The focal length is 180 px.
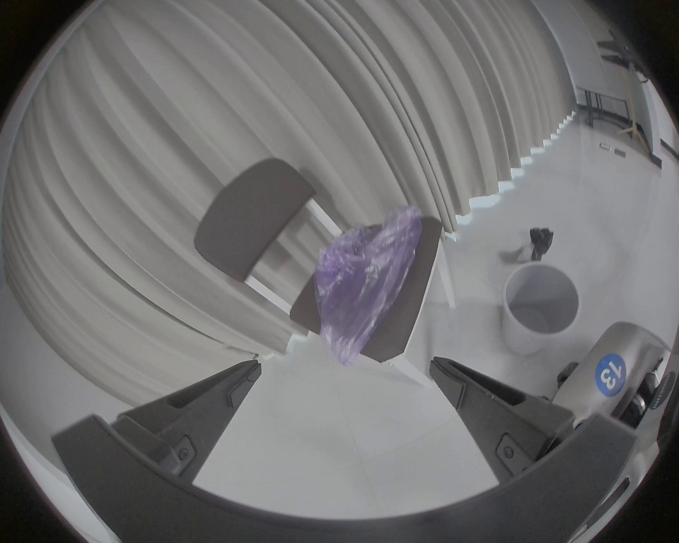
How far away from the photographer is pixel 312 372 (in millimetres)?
860

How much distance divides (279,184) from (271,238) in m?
0.173

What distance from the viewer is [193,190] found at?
51.0 cm

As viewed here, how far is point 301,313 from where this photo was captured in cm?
49.3

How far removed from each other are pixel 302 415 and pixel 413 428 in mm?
510

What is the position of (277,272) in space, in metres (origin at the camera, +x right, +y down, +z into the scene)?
(-0.271, -0.002, 0.771)

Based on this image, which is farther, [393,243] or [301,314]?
[301,314]

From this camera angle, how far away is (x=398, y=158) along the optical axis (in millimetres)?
683

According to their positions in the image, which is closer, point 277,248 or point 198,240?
point 198,240

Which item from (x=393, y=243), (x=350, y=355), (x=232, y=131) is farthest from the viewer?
(x=232, y=131)

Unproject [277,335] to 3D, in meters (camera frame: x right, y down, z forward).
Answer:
(-0.366, 0.368, 1.006)

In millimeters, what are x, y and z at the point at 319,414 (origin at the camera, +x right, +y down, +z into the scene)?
(-89, 633, 689)

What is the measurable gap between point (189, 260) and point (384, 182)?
908mm

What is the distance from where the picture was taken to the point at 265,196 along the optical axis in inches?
19.27

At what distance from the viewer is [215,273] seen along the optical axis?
70.6 cm

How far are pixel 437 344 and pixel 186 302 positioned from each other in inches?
45.67

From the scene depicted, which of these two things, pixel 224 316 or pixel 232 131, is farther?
pixel 224 316

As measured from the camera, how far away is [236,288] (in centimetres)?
76.3

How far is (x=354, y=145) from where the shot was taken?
0.607 m

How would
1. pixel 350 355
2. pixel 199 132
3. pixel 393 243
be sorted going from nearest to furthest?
pixel 350 355 < pixel 393 243 < pixel 199 132

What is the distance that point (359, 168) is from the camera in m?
0.674

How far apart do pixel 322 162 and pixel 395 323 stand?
0.584 meters

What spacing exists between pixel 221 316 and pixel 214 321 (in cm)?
12.6
